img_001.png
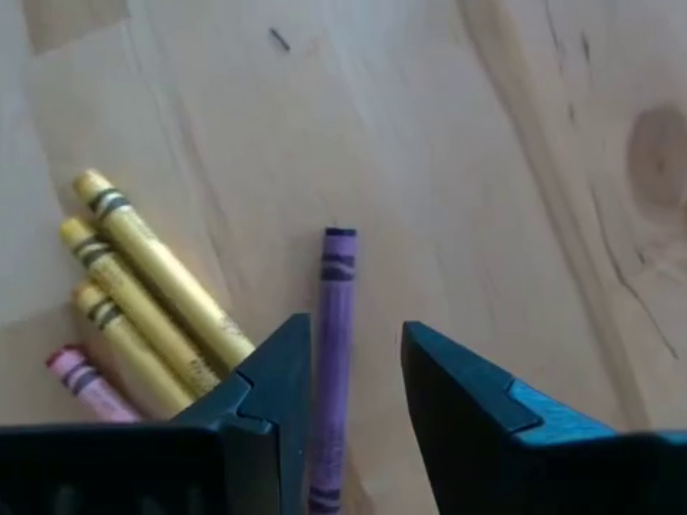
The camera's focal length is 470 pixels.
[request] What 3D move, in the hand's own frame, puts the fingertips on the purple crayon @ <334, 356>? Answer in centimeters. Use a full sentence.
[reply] Using the gripper's own axes, the move from the fingertips to the purple crayon @ <334, 356> is 0.8 cm to the left, 1.0 cm down and 0.7 cm forward.
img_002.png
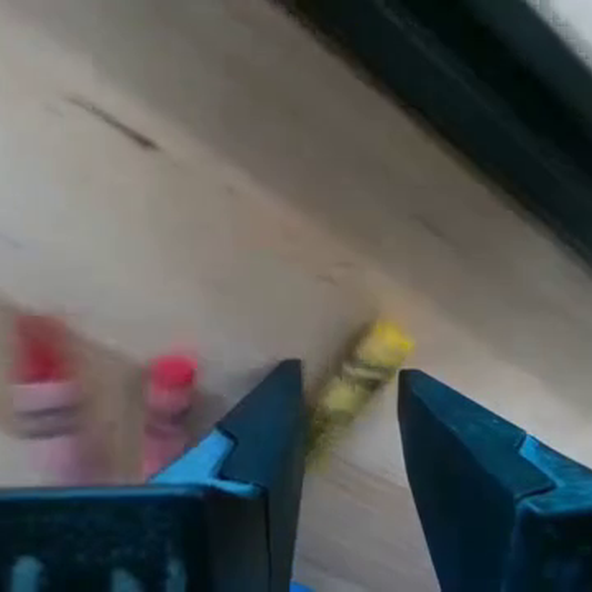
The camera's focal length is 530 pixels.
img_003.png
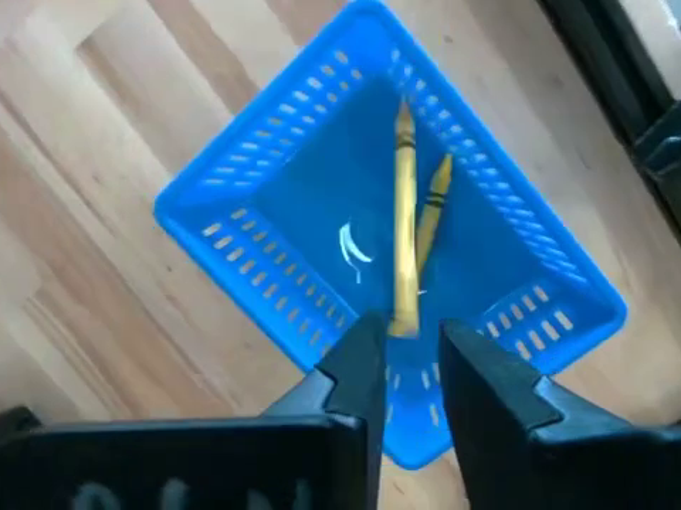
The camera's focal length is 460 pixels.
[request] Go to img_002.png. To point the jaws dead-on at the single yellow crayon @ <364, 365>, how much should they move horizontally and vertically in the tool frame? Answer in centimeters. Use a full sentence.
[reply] The lateral and vertical move bringing the gripper in line with the single yellow crayon @ <364, 365> is 0.0 cm to the right and 0.4 cm up.
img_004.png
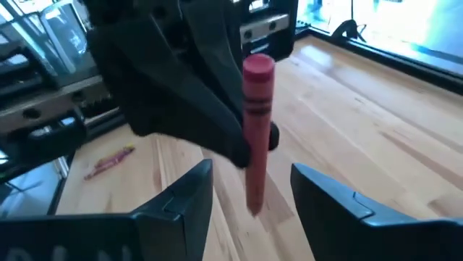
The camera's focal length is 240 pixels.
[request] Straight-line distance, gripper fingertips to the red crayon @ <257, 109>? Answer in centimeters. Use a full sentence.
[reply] From the end effector fingertips to the red crayon @ <257, 109> it is 4.8 cm.
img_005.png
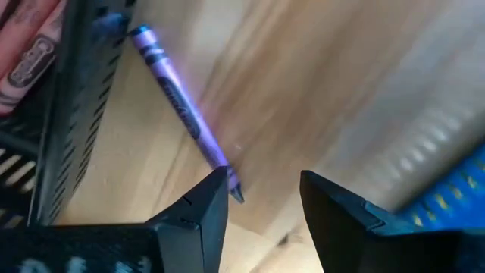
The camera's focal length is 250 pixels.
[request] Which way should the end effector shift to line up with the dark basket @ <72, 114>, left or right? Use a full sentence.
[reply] Aligning the TCP with the dark basket @ <72, 114> requires a shift to the left.
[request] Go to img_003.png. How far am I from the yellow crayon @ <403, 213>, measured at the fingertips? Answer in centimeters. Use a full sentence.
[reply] The gap from the gripper tips to the yellow crayon @ <403, 213> is around 10.1 cm.
